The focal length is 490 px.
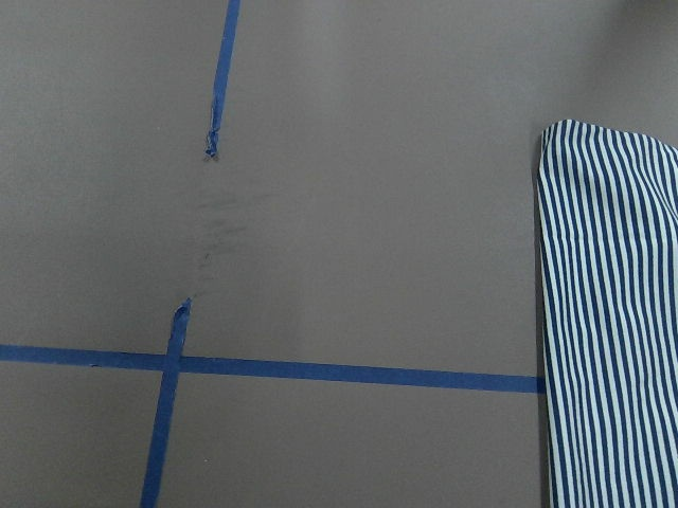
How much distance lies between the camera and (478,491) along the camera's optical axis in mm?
284

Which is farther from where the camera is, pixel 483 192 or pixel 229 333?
pixel 483 192

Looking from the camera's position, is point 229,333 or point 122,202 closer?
point 229,333

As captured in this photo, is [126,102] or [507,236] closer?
[507,236]

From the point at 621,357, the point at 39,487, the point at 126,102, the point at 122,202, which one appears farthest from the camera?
the point at 126,102

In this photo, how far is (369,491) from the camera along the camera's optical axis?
284mm

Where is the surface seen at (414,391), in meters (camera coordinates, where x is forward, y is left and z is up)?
(0.303, -0.046, -0.083)

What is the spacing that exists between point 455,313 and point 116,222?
0.238 m

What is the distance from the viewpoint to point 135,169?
354 mm

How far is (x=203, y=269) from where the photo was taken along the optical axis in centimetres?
32.8

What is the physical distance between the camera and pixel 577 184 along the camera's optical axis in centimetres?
35.0

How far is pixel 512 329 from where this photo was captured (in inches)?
12.43

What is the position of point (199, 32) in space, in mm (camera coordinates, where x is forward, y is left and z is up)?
(397, 113, 182)

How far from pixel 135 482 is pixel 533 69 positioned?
40.2cm

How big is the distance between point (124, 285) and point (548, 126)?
0.324m

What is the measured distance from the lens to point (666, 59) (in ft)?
1.289

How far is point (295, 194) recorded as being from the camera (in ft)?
1.143

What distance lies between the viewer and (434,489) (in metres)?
0.284

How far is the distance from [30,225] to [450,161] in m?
0.298

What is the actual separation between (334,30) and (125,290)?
0.258 metres

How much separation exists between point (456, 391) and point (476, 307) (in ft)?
0.182

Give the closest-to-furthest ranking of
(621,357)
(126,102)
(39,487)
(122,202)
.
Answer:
1. (39,487)
2. (621,357)
3. (122,202)
4. (126,102)

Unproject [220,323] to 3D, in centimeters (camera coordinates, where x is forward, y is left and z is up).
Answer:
(31.6, 7.6, -4.3)
